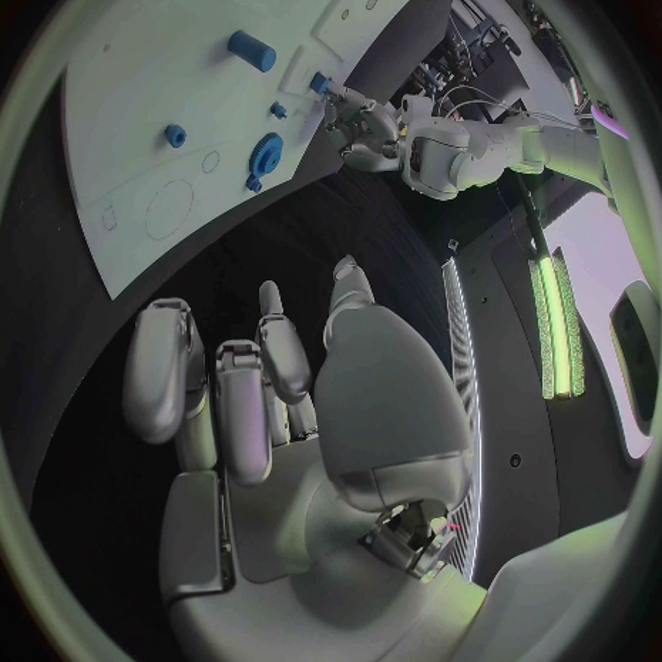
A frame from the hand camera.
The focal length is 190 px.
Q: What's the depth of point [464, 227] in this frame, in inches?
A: roughly 100.0 inches
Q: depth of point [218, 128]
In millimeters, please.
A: roughly 129 millimeters
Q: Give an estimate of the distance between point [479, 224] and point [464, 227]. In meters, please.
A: roughly 0.265 meters
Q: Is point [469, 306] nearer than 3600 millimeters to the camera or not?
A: yes
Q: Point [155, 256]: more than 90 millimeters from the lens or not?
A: yes
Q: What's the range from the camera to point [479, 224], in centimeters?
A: roughly 243.0 centimeters
